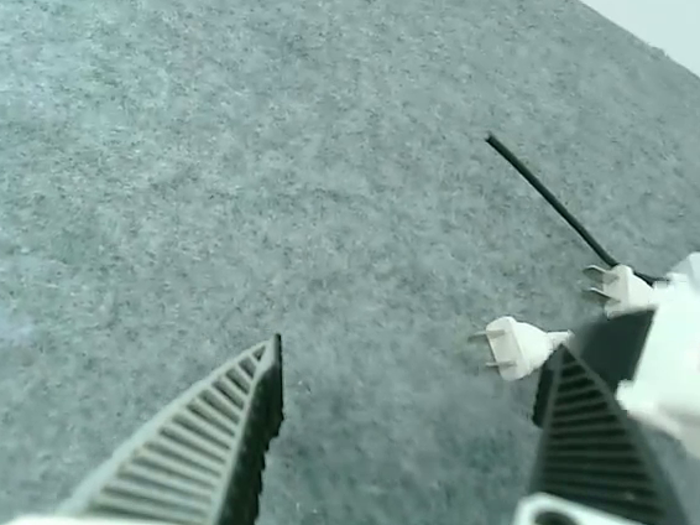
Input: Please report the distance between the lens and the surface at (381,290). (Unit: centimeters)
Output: roughly 19.6 centimeters
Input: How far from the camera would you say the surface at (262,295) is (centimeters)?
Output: roughly 18.2 centimeters
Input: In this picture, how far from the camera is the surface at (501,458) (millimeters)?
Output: roughly 186 millimeters
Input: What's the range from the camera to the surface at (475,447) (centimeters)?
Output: roughly 18.4 centimeters
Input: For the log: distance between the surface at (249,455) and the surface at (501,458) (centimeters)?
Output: roughly 11.7 centimeters
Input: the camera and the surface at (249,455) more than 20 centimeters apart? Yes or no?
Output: no
